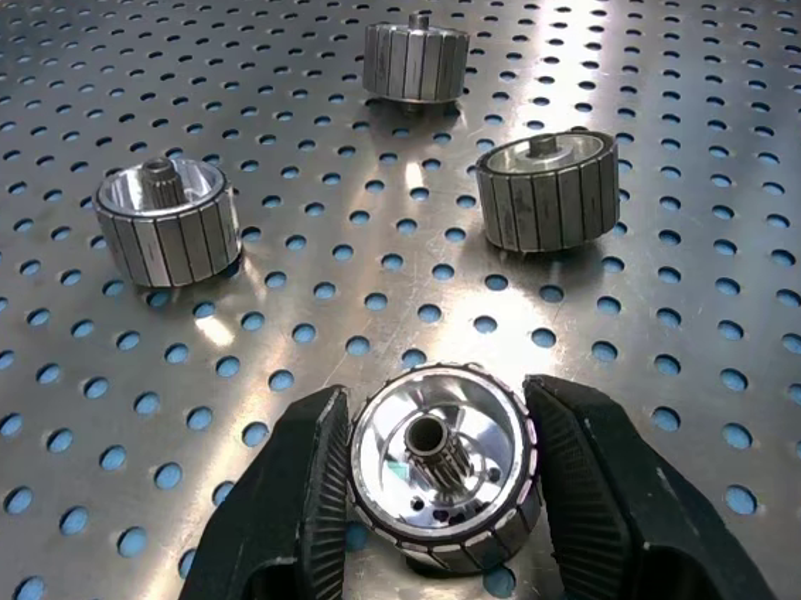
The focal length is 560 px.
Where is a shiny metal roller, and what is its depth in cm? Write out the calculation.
Pixel: (416, 58)
Edge pixels: (364, 55), (465, 61)
Apparent size = √((465 - 364)² + (61 - 55)²) = 101 px
Actual size ≈ 3.8 cm
Distance from the camera = focal length · actual size / apparent size = 560 · 3.8 / 101 = 21.1 cm
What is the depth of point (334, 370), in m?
0.14
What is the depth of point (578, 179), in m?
0.14
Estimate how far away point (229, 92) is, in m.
0.24
